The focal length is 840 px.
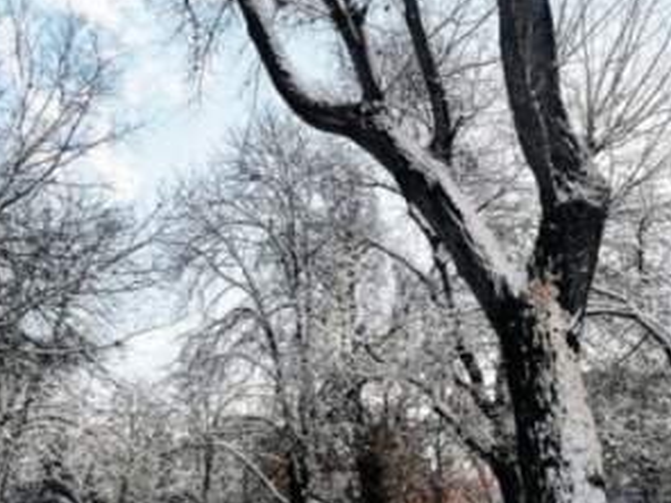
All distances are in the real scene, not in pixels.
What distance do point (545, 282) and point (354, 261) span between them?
37.1 feet

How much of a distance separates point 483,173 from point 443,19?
437 centimetres

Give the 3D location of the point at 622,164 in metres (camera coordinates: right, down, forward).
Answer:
(2.67, -0.81, 7.87)

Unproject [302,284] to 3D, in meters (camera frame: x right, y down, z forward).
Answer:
(-0.75, 0.74, 19.24)

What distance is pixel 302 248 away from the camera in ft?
64.6

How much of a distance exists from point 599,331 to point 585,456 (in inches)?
356

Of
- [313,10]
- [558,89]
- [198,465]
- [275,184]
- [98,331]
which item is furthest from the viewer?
[198,465]

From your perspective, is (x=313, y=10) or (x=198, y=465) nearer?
(x=313, y=10)

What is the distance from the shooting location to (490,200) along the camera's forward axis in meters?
11.6

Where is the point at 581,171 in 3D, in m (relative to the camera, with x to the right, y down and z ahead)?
(1.41, -0.46, 4.83)

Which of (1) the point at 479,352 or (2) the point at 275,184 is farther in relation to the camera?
(2) the point at 275,184

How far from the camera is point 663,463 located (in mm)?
21000

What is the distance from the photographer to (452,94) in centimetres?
889

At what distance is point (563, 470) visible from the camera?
4.16 meters

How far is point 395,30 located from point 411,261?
25.4 feet

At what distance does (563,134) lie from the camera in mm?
4788

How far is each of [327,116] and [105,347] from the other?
6979 millimetres

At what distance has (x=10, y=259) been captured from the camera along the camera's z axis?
10708mm

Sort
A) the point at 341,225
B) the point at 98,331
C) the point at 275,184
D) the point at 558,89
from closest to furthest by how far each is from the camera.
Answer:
1. the point at 558,89
2. the point at 98,331
3. the point at 341,225
4. the point at 275,184

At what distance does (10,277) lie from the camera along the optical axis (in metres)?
11.4

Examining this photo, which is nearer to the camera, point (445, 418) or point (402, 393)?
point (445, 418)

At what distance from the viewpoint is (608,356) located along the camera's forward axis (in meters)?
13.6

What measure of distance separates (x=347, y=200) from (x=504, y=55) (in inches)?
503
